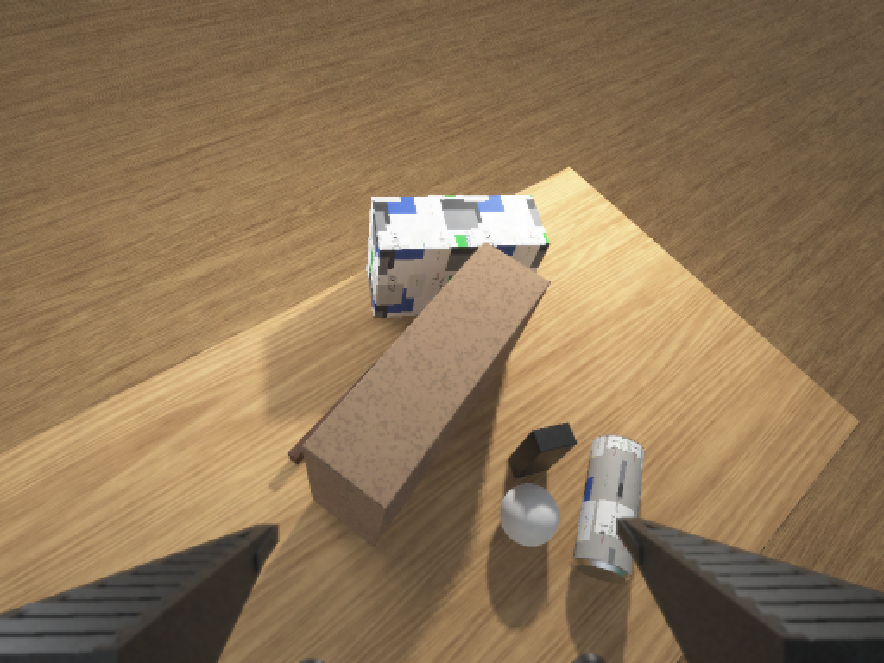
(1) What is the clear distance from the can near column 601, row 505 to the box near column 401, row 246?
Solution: 187 mm.
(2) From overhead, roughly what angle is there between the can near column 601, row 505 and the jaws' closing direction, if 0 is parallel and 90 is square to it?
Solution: 71°.
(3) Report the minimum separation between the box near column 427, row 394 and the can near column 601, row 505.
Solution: 125 mm.
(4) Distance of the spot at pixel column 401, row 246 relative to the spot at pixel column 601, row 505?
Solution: 317 mm.
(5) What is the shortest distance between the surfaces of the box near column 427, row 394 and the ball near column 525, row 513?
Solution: 76 mm.
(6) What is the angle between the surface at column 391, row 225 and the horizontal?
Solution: 0°.
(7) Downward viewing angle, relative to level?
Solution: 57°.
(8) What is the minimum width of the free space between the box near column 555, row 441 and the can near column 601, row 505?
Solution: 35 mm.
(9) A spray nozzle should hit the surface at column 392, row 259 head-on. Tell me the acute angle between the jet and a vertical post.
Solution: 90°.
